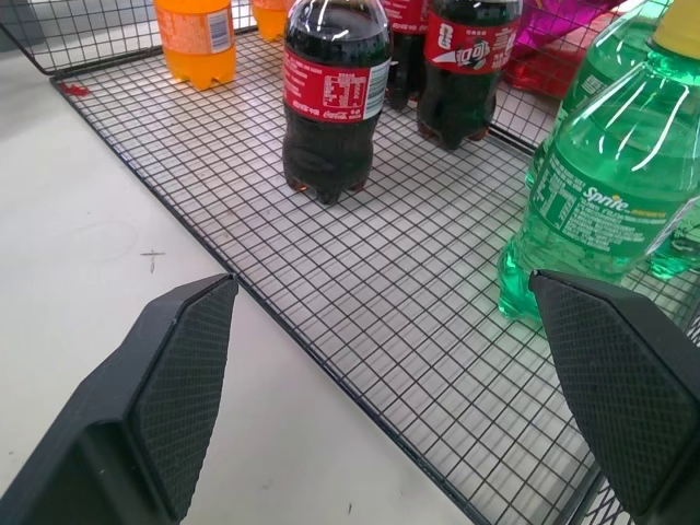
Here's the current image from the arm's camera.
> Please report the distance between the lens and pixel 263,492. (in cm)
It's roughly 18.1 centimeters from the lens.
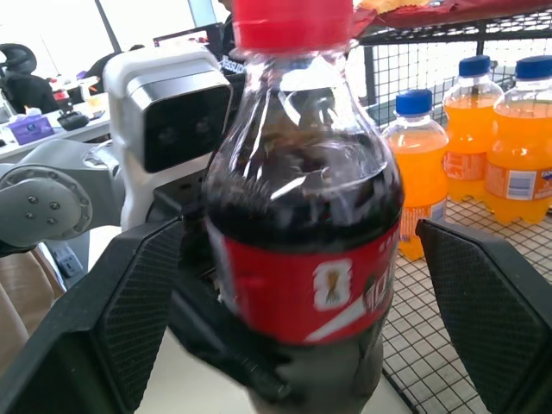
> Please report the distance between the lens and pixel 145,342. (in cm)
It's roughly 6.9 centimeters from the lens.
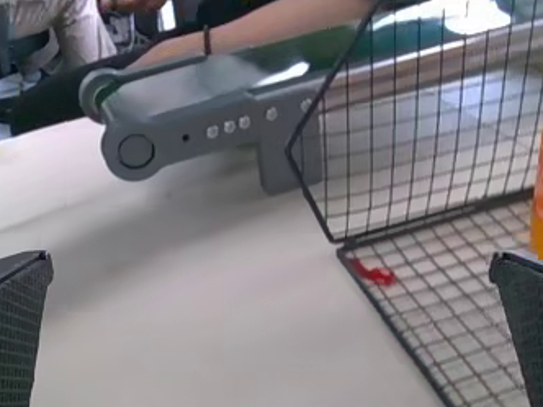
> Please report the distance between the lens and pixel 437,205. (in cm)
It's roughly 40.0 centimeters from the lens.
